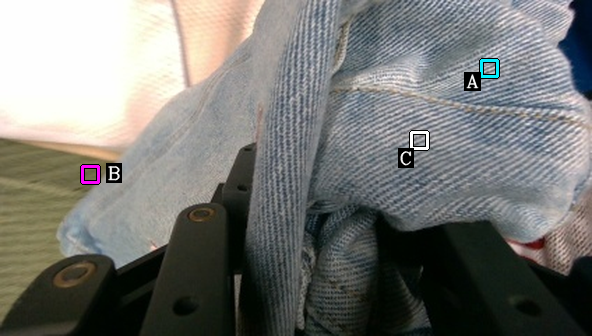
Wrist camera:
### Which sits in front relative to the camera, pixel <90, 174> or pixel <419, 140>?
Pixel <419, 140>

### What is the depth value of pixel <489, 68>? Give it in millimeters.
64 mm

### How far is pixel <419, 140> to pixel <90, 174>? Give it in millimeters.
376 mm

